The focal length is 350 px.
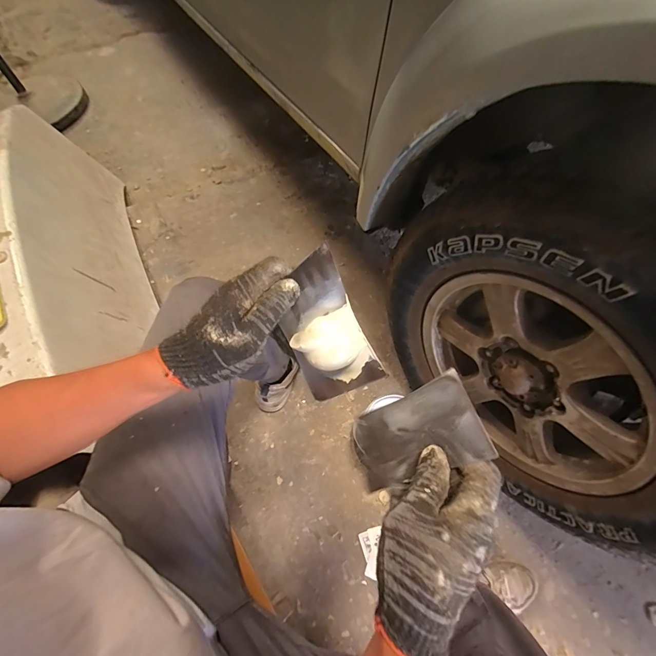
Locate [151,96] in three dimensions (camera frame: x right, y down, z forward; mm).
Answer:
(-672, -879, 1321)

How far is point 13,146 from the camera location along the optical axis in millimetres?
695

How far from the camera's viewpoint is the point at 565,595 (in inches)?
29.82

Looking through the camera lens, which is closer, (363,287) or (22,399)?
(22,399)

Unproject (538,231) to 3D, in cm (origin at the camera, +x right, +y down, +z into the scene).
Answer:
(25.7, -11.8, 42.5)

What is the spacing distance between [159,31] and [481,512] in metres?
1.96

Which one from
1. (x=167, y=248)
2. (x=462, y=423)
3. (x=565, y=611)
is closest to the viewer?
(x=462, y=423)

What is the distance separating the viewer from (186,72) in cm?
136.7

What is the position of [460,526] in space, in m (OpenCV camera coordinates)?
(0.092, 0.137, 0.240)

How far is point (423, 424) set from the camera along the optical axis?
0.982 ft

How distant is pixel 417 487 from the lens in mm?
265

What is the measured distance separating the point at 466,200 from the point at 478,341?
0.27 metres

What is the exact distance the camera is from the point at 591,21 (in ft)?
0.92

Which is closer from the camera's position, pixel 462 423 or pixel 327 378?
pixel 462 423

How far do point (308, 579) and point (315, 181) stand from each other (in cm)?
118.8

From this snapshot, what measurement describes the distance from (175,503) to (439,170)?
2.931ft

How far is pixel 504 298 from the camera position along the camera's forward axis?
22.51 inches

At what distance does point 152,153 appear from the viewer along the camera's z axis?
126.4 centimetres

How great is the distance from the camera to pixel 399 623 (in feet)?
0.75

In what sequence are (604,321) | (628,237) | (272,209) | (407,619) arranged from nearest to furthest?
(407,619) → (628,237) → (604,321) → (272,209)

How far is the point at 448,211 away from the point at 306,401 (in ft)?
1.90

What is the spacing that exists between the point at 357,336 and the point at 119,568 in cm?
30.1

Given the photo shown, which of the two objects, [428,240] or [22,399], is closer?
[22,399]
